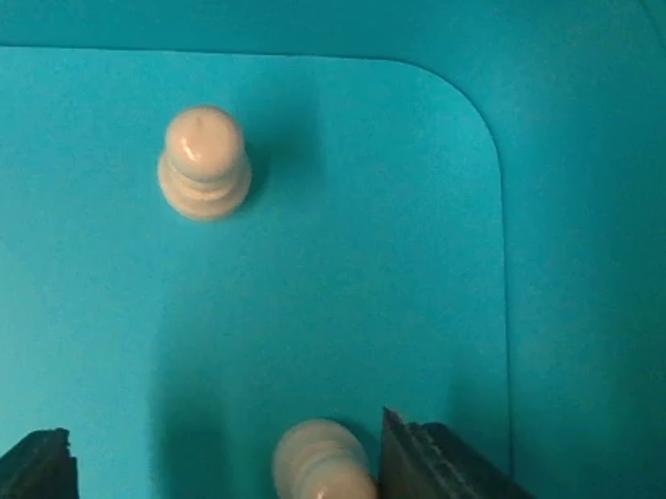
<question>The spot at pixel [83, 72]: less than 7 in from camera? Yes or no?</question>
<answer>yes</answer>
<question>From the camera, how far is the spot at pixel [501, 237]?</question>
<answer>roughly 5.2 in</answer>
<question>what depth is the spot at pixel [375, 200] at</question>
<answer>roughly 5.1 in</answer>
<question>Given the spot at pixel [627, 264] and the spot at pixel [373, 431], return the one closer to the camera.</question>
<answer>the spot at pixel [627, 264]</answer>
